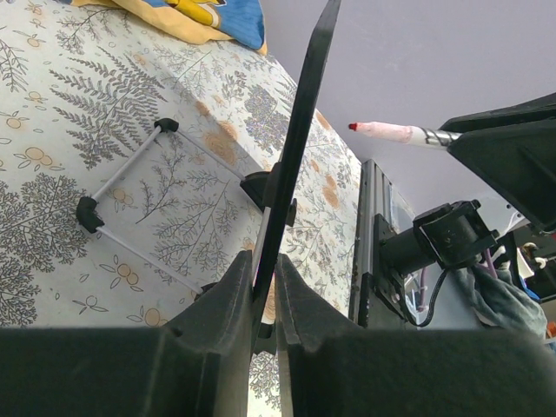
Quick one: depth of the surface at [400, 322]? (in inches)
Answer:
Relative to the camera, the surface at [400, 322] sits at a depth of 20.4in.
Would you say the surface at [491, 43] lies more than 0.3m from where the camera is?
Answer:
Yes
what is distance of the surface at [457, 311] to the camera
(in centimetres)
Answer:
The camera is separated from the surface at [457, 311] by 76.2cm.
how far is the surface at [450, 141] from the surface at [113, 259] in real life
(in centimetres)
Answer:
The surface at [113, 259] and the surface at [450, 141] sit about 21.6cm from each other.
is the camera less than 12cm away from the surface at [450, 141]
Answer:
No
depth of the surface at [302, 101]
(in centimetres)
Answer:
The surface at [302, 101] sits 10.2cm from the camera.
